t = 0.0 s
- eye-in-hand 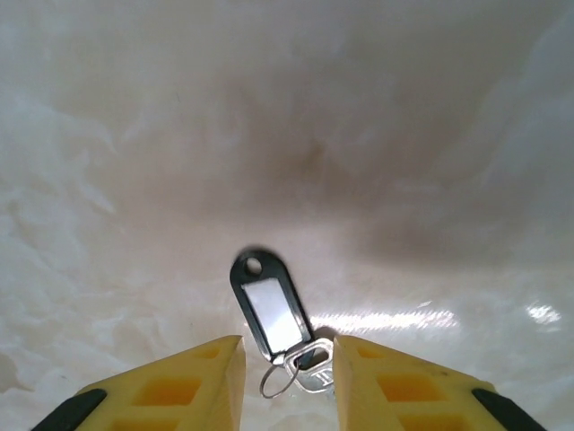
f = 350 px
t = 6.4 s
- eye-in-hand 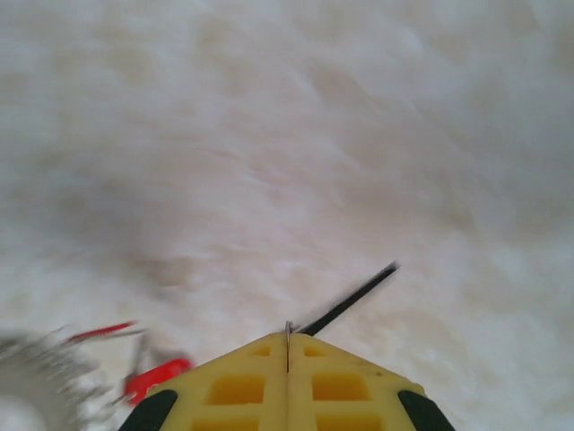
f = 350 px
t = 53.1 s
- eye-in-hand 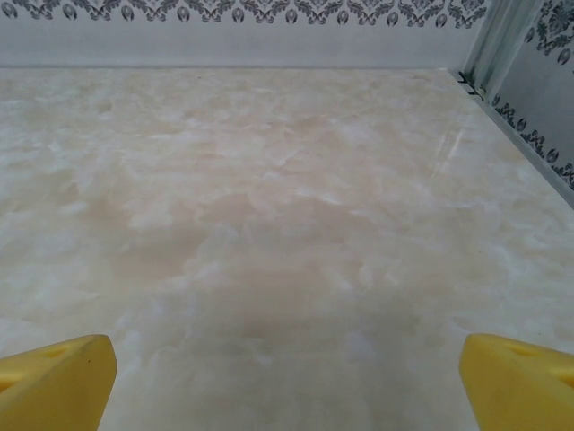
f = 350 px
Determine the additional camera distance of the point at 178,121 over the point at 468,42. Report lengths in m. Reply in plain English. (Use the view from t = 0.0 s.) 0.029 m more distance.
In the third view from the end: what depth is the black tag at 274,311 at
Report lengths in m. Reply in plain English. Maybe 0.130 m.
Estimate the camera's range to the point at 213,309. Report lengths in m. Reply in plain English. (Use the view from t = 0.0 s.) I'd estimate 0.139 m.
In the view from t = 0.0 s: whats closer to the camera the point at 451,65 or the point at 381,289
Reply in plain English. Should be the point at 451,65.
